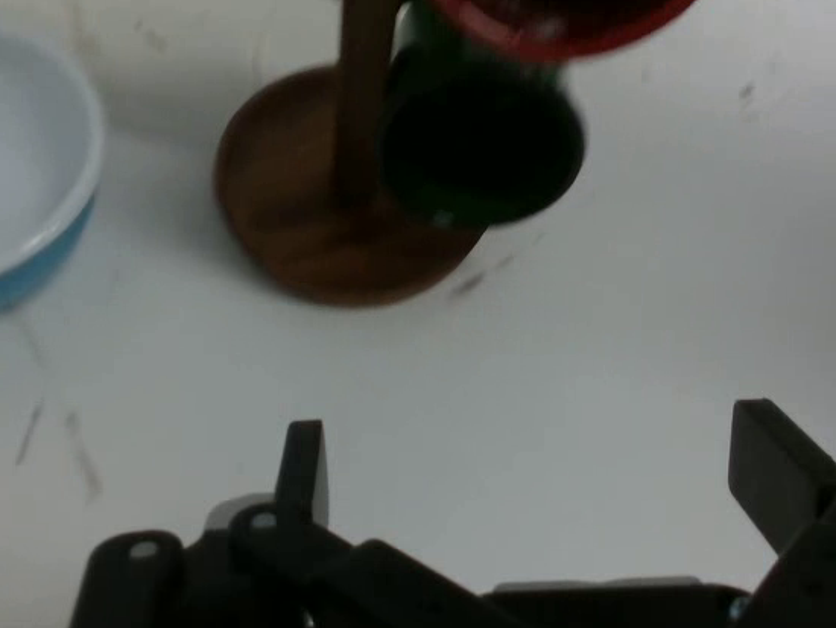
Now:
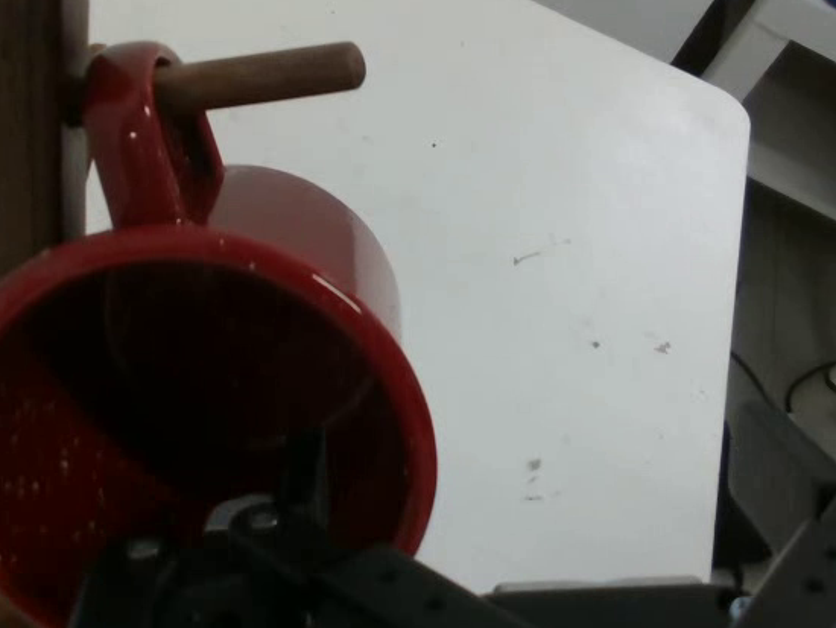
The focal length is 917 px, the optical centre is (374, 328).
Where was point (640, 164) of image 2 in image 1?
out of view
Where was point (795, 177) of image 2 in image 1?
out of view
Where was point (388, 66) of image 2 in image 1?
out of view
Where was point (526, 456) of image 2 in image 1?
[735, 91]
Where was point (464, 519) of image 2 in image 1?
[688, 145]
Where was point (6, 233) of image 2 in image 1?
out of view
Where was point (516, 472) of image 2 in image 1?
[728, 104]
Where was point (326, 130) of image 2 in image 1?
out of view
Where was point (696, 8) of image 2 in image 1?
out of view
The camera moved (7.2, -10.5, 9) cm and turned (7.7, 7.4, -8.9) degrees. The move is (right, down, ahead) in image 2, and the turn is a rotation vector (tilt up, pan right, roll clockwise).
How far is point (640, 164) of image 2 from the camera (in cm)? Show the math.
Match in image 1: out of view, so can't triangulate
Depth by eye ≈ 65.5 cm
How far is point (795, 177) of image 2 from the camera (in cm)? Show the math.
Match in image 1: out of view, so can't triangulate
Depth by eye ≈ 124.6 cm
